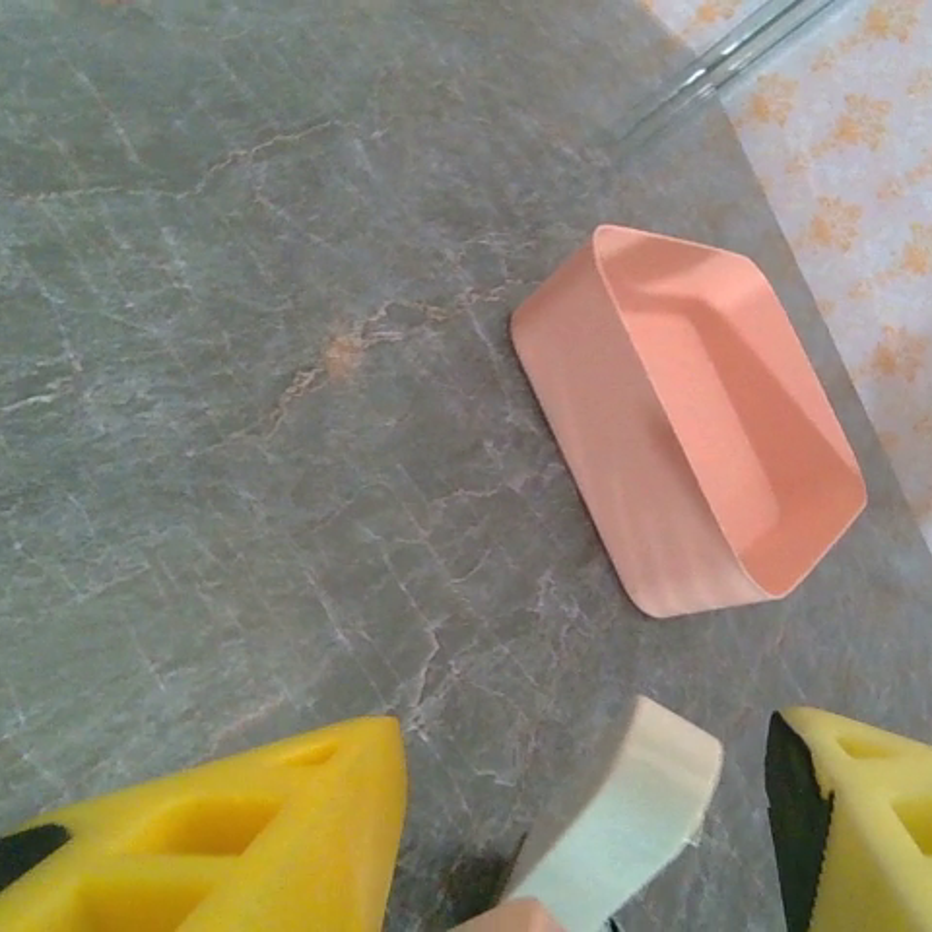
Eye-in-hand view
Relative to the end effector, the pink tray at 626,437 falls on the right.
The gripper's remaining advance to be level with the pink tray at 626,437 is 14.7 centimeters.
